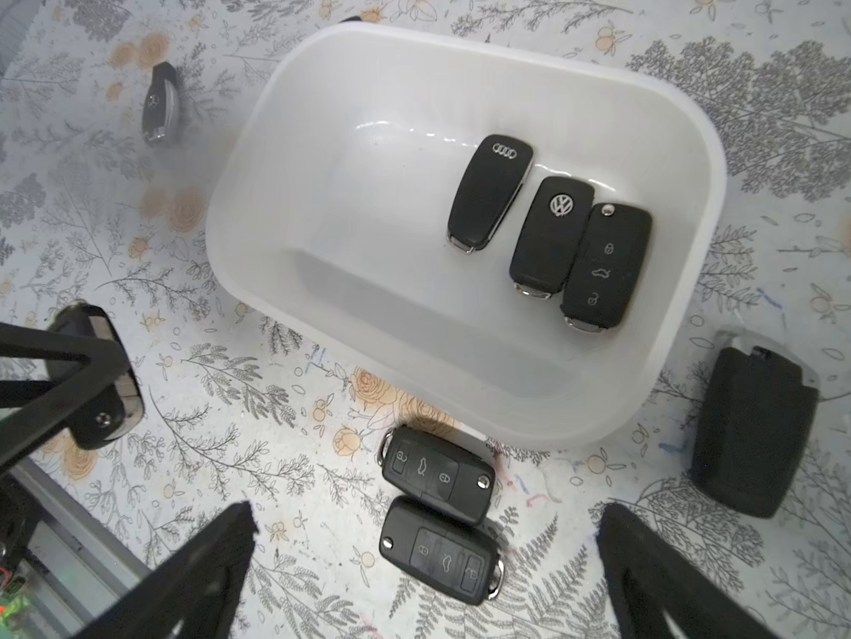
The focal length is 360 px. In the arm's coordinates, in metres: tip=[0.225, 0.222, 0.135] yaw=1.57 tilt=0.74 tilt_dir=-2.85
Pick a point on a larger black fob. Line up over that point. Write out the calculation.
Larger black fob: pixel (754, 432)
Where the gripper would land: (477, 467)
Offset right in the picture ≈ 0.130 m
Offset up in the picture ≈ 0.020 m
Picture right, in the arm's axes = (cos(yaw), sin(yaw)) = (cos(1.57), sin(1.57)) = (0.001, 1.000)
Picture up, in the arm's axes = (-sin(yaw), cos(yaw)) = (-1.000, 0.001)
Move = offset right * picture right + offset up * picture up = 0.130 * (0.001, 1.000) + 0.020 * (-1.000, 0.001) = (-0.020, 0.130) m
Target = tip + move = (0.225, 0.222) + (-0.020, 0.130) = (0.205, 0.352) m
Length of the move = sqrt((-0.020)^2 + 0.130^2) = 0.132 m
Lined up before the move (within 0.02 m)? 0.132 >= 0.02, so no
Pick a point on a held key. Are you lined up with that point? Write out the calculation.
Held key: pixel (127, 396)
Where the gripper would land: (477, 467)
Offset right in the picture ≈ -0.158 m
Offset up in the picture ≈ 0.033 m
Picture right, in the arm's axes = (cos(yaw), sin(yaw)) = (cos(1.57), sin(1.57)) = (0.001, 1.000)
Picture up, in the arm's axes = (-sin(yaw), cos(yaw)) = (-1.000, 0.001)
Move = offset right * picture right + offset up * picture up = -0.158 * (0.001, 1.000) + 0.033 * (-1.000, 0.001) = (-0.033, -0.158) m
Target = tip + move = (0.225, 0.222) + (-0.033, -0.158) = (0.192, 0.064) m
Length of the move = sqrt((-0.033)^2 + (-0.158)^2) = 0.161 m
Lined up (within 0.02 m)? 0.161 >= 0.02, so no
